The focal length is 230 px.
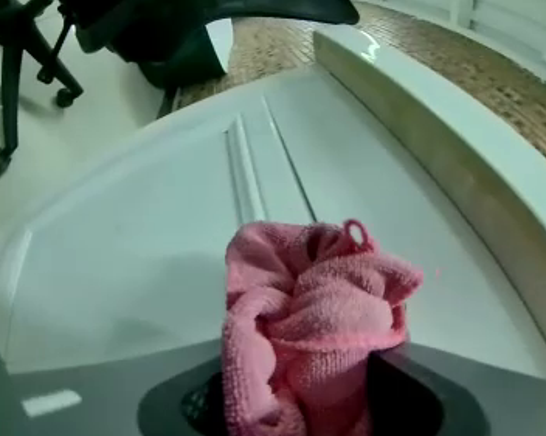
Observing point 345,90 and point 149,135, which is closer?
point 345,90

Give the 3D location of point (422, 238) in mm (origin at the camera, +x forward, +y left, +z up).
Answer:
(123, -90, -13)

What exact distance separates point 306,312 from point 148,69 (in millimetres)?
1861

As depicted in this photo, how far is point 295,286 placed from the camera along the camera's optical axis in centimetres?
9.2

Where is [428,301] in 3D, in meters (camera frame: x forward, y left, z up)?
(0.104, -0.082, -0.046)

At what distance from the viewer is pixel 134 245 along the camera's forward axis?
197 millimetres

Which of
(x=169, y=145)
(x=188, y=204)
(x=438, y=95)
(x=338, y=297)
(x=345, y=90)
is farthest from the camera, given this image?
(x=169, y=145)

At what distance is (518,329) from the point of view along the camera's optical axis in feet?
0.248

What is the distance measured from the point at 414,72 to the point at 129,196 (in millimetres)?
297

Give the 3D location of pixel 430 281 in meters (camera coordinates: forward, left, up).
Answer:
(0.109, -0.086, -0.036)

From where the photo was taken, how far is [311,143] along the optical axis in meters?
0.196

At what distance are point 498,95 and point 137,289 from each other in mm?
1561

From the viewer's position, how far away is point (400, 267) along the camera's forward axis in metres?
0.084

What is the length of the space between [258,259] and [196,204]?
114mm

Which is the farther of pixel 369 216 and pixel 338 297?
pixel 369 216

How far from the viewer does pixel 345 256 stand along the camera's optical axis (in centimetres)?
9.5

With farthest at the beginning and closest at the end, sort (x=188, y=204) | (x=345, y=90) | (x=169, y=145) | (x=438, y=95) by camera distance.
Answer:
1. (x=169, y=145)
2. (x=345, y=90)
3. (x=188, y=204)
4. (x=438, y=95)

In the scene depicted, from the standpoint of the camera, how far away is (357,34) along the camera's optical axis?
0.219 meters

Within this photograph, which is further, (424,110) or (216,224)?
(216,224)

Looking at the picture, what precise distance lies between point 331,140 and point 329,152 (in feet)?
0.052

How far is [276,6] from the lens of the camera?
1.633 feet

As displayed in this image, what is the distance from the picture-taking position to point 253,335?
0.251ft

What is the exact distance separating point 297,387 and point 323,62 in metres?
0.340
